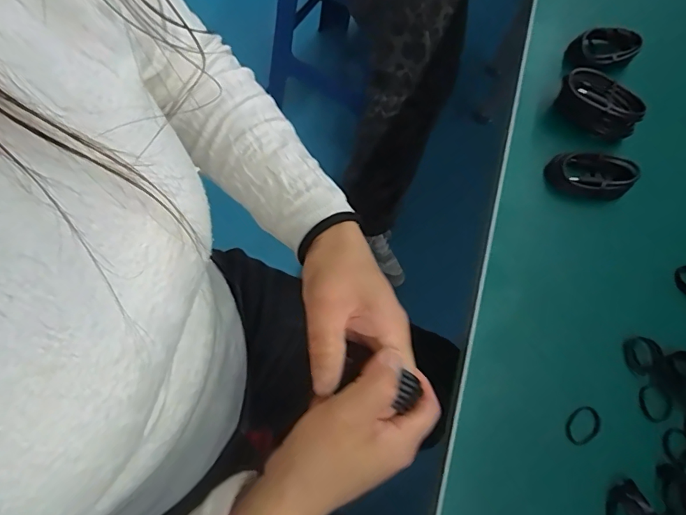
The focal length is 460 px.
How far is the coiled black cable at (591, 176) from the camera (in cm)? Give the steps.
Edge pixels: (543, 172), (638, 178)
Real size: about 8.6 cm
Size in the image = sqrt((638 - 543)^2 + (178 - 172)^2) = 95 px
Distance = focal length * real size / size in the image = 460 * 8.6 / 95 = 41.6 cm
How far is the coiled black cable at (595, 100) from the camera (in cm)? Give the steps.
Edge pixels: (562, 81), (634, 128)
Real size: about 8.1 cm
Size in the image = sqrt((634 - 562)^2 + (128 - 81)^2) = 86 px
Distance = focal length * real size / size in the image = 460 * 8.1 / 86 = 43.3 cm
